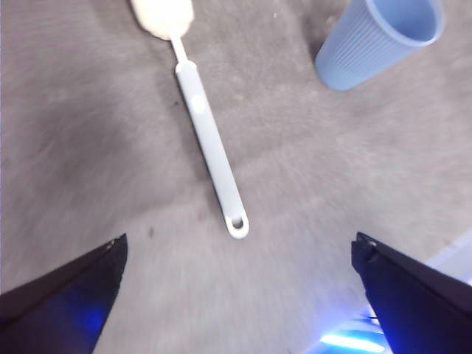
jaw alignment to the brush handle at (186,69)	2.0 inches to the left; 2.2 inches up.
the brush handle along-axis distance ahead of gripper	8.3 inches.
